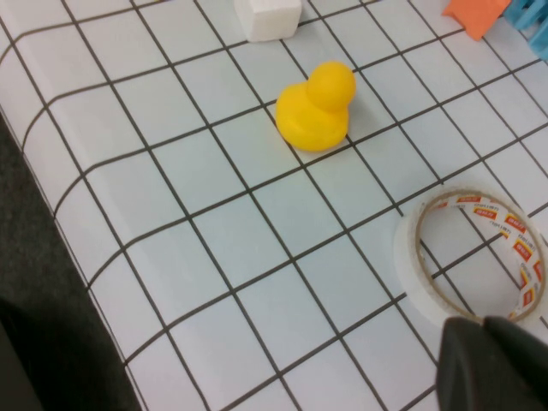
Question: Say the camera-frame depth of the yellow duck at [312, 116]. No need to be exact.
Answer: approximately 311 mm

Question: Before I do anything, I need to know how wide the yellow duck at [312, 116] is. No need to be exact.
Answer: approximately 43 mm

